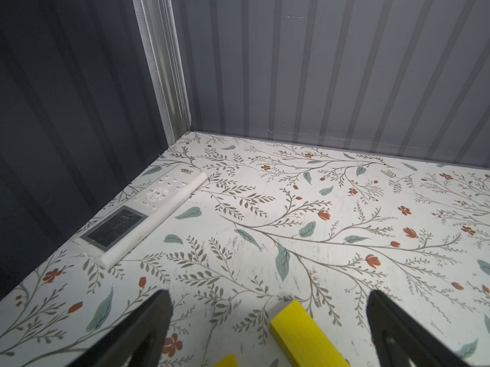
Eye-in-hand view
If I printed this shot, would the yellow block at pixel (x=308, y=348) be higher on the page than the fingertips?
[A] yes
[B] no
B
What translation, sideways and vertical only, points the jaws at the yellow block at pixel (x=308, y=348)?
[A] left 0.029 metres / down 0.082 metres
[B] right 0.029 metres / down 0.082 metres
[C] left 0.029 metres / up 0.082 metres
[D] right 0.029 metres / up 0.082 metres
B
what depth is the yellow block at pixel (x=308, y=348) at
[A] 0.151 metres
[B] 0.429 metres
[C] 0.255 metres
A
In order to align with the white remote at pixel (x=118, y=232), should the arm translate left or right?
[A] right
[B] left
B
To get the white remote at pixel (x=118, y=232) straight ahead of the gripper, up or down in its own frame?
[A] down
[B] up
A
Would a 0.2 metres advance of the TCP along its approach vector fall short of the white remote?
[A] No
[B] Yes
A
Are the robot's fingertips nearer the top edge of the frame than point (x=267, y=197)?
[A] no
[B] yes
A
